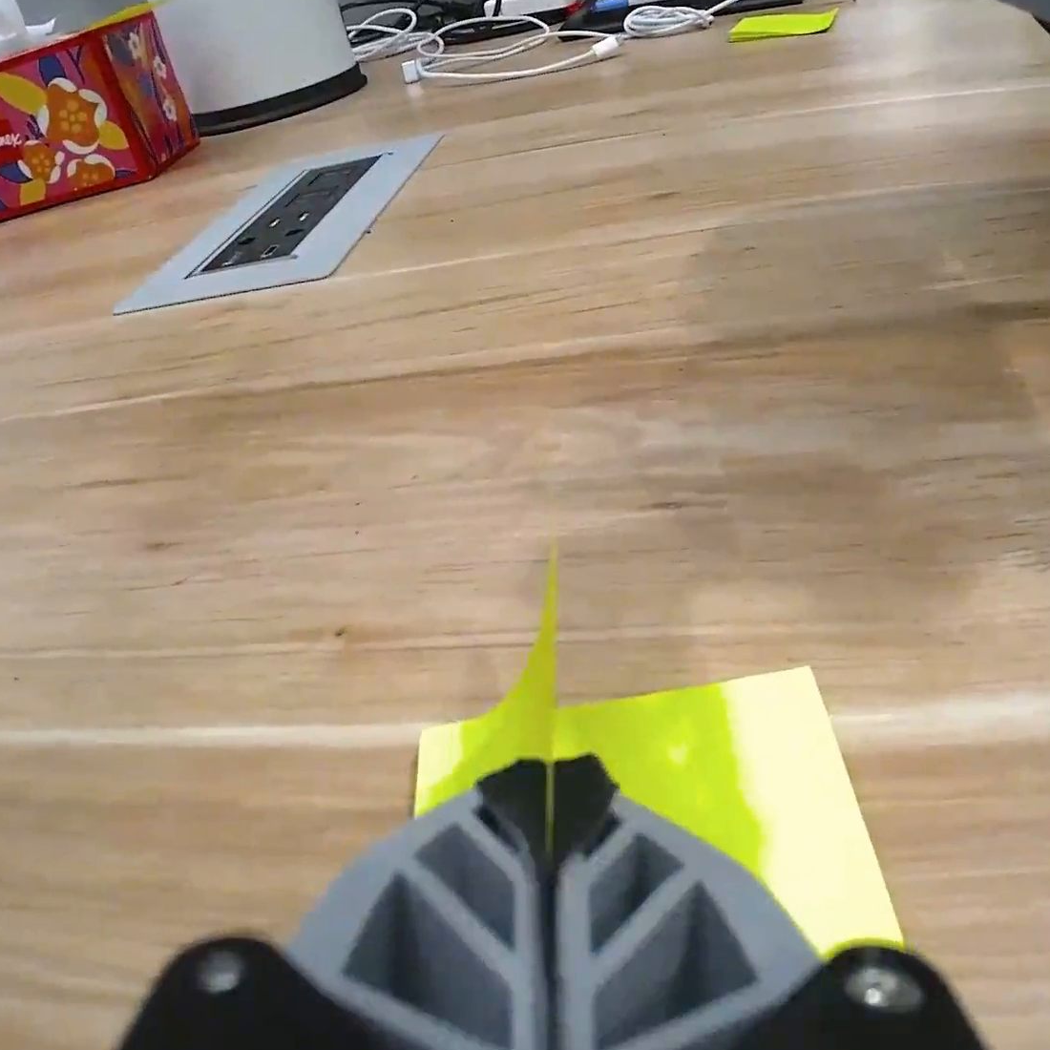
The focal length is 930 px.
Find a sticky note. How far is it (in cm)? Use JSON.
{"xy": [758, 22], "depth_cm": 71.3}
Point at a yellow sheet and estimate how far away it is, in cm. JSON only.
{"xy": [733, 758], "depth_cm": 16.6}
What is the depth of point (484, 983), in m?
0.078
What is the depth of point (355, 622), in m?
0.220
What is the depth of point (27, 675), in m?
0.229
